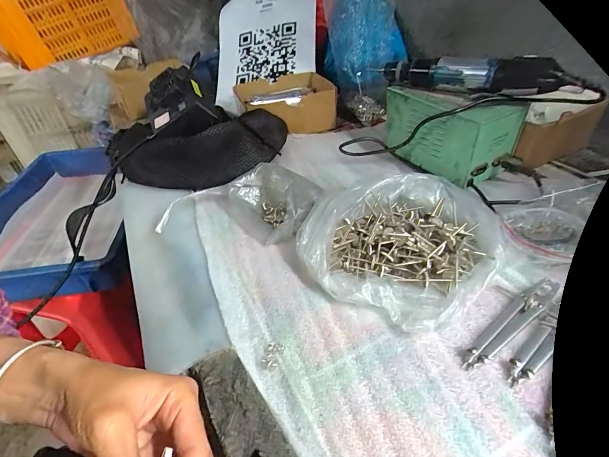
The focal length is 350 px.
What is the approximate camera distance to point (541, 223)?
1.231 ft

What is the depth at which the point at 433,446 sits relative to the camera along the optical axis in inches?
8.97

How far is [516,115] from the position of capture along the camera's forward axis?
0.42 meters

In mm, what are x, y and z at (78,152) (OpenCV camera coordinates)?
(-547, -184, 837)

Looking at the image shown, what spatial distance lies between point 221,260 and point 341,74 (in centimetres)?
47.6

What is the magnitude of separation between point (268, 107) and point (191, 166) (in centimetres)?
16.2

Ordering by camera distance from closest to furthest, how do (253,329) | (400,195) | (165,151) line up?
(253,329)
(400,195)
(165,151)

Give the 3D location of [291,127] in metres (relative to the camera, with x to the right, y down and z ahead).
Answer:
(-0.023, -0.174, 0.597)

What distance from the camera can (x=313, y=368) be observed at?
275mm

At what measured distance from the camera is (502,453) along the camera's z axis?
0.23 m

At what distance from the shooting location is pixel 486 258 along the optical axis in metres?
0.32

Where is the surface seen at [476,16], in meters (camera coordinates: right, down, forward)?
(0.371, -0.456, 0.745)

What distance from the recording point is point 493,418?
24.0 centimetres

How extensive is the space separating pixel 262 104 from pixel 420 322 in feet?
1.38

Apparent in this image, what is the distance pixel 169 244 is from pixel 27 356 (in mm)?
181

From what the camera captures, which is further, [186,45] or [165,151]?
[186,45]

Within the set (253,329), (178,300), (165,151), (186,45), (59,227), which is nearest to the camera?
(253,329)

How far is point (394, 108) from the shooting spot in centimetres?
49.9

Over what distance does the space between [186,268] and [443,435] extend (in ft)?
0.91

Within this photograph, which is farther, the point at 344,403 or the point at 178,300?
the point at 178,300

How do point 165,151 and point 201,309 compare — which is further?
point 165,151

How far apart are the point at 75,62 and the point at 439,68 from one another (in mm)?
1000

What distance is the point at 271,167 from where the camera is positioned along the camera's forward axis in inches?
17.29
